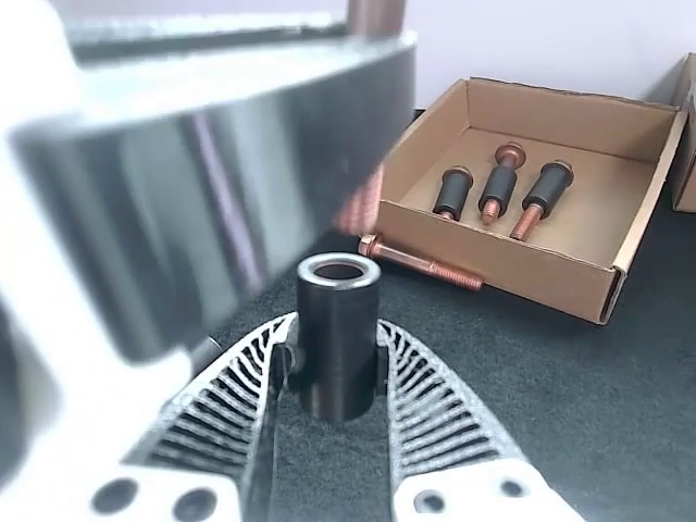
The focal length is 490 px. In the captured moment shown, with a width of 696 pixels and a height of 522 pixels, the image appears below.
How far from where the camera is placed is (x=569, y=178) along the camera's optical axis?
325 mm

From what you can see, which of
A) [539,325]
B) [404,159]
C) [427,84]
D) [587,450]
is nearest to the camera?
[587,450]

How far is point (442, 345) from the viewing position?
0.884 ft

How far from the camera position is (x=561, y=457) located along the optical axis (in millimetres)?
216

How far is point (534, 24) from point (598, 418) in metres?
0.28

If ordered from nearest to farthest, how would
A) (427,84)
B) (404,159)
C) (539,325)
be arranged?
(539,325), (404,159), (427,84)

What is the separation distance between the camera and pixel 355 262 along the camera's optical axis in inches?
4.89

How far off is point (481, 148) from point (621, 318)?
17.4 centimetres

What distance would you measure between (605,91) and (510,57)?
7.5 cm

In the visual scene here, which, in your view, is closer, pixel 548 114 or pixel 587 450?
pixel 587 450

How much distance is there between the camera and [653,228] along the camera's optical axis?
0.30 m

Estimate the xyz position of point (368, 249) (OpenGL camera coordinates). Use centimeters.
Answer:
(1.5, 0.3, -31.8)

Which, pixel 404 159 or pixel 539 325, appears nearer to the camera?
pixel 539 325

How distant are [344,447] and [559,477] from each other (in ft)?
0.31

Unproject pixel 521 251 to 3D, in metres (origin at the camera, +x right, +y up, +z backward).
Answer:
(0.091, 0.002, -0.257)

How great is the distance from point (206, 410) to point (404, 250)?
23.2 centimetres

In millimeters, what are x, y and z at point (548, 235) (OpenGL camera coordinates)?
(125, 12, -305)

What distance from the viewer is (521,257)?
0.26 m

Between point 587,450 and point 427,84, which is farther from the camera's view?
point 427,84

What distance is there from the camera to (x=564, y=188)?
0.32m

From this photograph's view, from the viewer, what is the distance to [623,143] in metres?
0.35

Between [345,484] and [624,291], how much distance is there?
181 millimetres

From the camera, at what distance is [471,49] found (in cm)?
39.0
